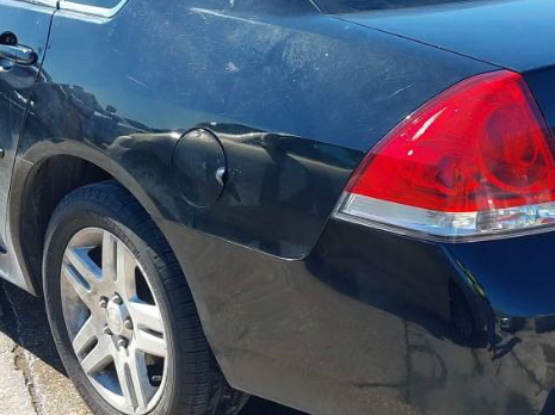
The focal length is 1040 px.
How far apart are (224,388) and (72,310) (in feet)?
1.95

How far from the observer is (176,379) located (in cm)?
259

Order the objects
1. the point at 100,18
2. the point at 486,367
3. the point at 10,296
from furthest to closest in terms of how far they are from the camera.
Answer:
the point at 10,296 → the point at 100,18 → the point at 486,367

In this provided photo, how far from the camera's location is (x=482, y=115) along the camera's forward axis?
79.3 inches

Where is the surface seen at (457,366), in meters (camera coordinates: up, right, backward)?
(-0.31, 0.35, -2.03)

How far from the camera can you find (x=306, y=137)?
2.16 metres

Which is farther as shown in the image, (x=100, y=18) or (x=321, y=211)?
(x=100, y=18)

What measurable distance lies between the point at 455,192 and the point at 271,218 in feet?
1.38

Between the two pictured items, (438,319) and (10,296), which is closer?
(438,319)

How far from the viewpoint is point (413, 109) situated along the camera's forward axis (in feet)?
6.77

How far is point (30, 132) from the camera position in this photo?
112 inches

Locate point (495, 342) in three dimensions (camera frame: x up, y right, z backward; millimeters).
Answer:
(-260, 419, -1979)

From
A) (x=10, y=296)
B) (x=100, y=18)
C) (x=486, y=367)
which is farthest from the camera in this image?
(x=10, y=296)

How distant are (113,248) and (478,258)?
3.55ft

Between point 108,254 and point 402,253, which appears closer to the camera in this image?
point 402,253

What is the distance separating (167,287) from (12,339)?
1.23 meters

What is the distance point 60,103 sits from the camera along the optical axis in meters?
2.73

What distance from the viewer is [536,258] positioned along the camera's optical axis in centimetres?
202

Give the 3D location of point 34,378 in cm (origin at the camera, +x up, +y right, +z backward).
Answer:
(-54, -76, -330)

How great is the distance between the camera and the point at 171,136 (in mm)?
2405

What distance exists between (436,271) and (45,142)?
126cm

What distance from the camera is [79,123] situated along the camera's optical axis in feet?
8.72

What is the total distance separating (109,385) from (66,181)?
59 cm
